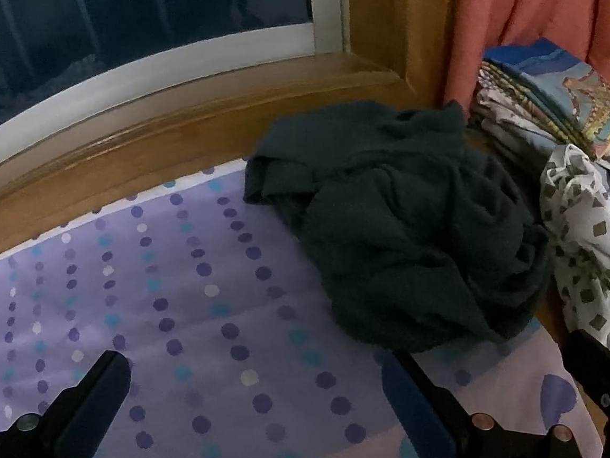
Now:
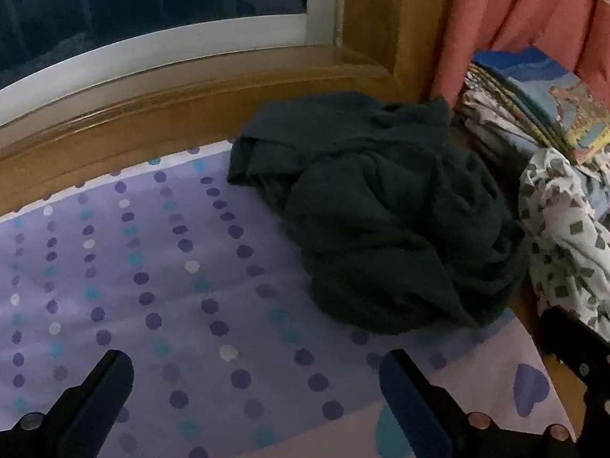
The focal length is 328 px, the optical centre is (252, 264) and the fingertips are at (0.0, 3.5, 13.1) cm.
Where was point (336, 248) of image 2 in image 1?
[355, 268]
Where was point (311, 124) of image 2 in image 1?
[325, 138]
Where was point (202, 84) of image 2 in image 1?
[213, 103]
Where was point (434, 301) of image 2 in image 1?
[456, 319]
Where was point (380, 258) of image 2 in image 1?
[400, 277]
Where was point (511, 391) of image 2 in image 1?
[537, 404]
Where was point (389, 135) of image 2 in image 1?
[403, 146]
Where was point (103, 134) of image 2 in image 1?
[117, 159]
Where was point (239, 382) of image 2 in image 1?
[261, 407]
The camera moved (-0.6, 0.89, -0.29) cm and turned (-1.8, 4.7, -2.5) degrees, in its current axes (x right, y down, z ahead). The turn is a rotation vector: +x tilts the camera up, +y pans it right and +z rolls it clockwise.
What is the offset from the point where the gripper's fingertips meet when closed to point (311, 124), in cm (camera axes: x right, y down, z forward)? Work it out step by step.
Match in image 1: (325, 138)
Lens distortion: small
With the camera's turn undone = (325, 138) rotated by (1.8, -4.7, 2.5) degrees = (304, 131)
Shift in x = 304 - 311 = -7 px, too small to triangulate
Estimated depth ≈ 25.1 cm
Right of the camera ≈ 4.9 cm
Down from the camera ≈ -11.6 cm
From the fingertips = (right, down, depth) - fingertips = (4.9, -11.6, 25.1) - (0.0, 3.5, 13.1) = (4.9, -15.1, 12.0) cm
Between the fingers? no
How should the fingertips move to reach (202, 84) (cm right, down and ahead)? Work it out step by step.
Match in image 1: (213, 103)
Lens distortion: too large to triangulate
Estimated depth ≈ 28.7 cm
Right of the camera ≈ -4.9 cm
Down from the camera ≈ -17.7 cm
From the fingertips = (right, down, depth) - fingertips = (-4.9, -17.7, 28.7) - (0.0, 3.5, 13.1) = (-4.9, -21.2, 15.6) cm
Between the fingers? no
